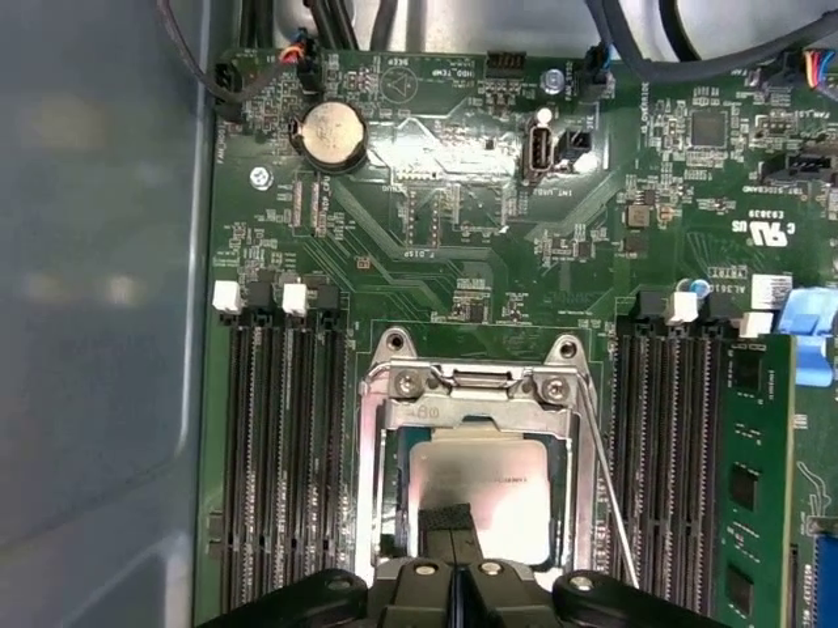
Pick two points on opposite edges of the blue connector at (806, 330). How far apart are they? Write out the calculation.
Physical span: about 3.0 cm
Endpoints: (803, 384), (809, 288)
Span in the image = sqrt((809 - 803)^2 + (384 - 288)^2) = 96 px
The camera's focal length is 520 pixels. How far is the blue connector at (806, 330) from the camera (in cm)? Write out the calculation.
Distance = focal length * physical span / span in the image = 520 * 3.0 / 96 = 16.2 cm
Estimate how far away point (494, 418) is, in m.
0.161
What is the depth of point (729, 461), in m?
0.157
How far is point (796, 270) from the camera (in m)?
0.168
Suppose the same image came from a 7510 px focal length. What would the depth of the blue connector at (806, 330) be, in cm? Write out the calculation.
Distance = focal length * physical span / span in the image = 7510 * 3.0 / 96 = 234.7 cm
